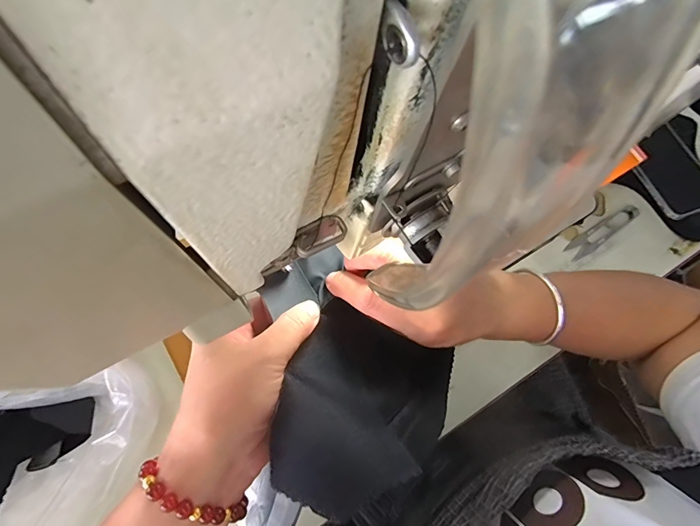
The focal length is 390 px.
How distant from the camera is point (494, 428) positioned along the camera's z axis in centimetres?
50.0

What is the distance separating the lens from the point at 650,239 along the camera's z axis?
49.2cm

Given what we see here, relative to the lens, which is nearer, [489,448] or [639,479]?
[639,479]

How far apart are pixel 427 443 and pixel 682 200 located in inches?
19.58

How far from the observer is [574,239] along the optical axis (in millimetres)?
493

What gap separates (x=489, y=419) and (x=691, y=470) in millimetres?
283

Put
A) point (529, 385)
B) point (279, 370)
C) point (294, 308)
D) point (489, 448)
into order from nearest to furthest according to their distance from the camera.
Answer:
point (279, 370) → point (294, 308) → point (489, 448) → point (529, 385)

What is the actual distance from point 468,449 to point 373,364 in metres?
0.293

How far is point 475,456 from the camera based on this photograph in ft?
1.515

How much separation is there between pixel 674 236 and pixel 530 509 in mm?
423

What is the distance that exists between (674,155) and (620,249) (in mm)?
163

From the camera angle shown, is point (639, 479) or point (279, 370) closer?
point (279, 370)

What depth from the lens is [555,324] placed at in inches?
11.96

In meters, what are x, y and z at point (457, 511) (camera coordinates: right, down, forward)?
(0.078, 0.181, 0.284)

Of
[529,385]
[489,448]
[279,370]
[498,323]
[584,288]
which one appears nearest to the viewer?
[279,370]

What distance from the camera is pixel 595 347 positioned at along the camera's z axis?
32.7 centimetres

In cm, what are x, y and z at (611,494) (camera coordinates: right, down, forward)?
(16.1, 14.3, 24.0)

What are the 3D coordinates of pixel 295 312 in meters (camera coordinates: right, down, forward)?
(-0.034, 0.031, 0.243)

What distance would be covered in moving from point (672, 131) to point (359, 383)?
1.925 feet

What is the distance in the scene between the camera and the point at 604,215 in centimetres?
50.6

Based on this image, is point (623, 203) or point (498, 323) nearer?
point (498, 323)

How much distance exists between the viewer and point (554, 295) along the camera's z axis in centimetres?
30.2

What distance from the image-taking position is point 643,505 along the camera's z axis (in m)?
0.234
